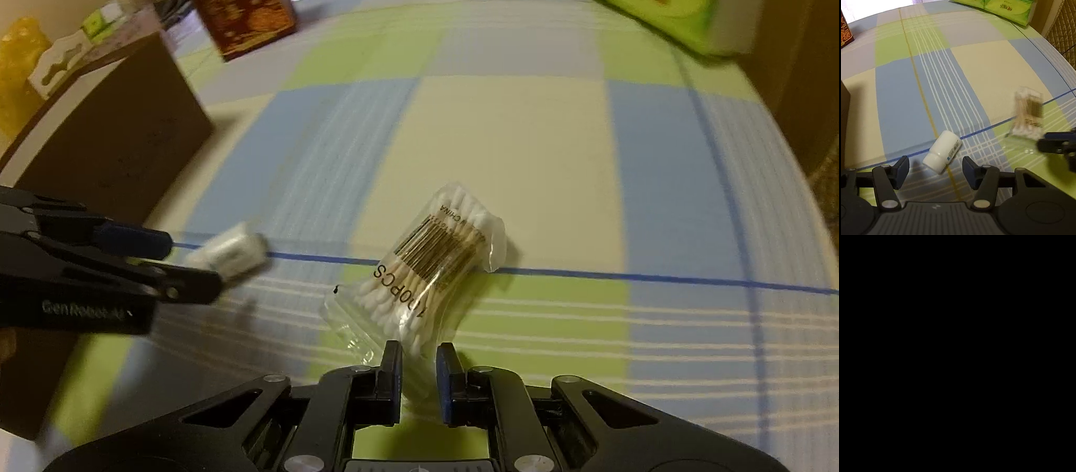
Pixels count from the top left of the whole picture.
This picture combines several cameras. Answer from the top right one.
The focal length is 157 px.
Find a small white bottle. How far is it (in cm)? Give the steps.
Position in the image: (942, 152)
Opposite edges: (930, 169), (955, 134)
Size in the image = √((955 - 930)² + (169 - 134)²) = 43 px
True size ≈ 4.7 cm
Distance from the camera = focal length × true size / size in the image = 157 × 4.7 / 43 = 17.2 cm
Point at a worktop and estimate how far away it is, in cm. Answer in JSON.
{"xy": [979, 70], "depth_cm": 25.5}
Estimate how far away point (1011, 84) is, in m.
0.241
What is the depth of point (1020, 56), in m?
0.278
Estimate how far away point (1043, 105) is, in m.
0.221
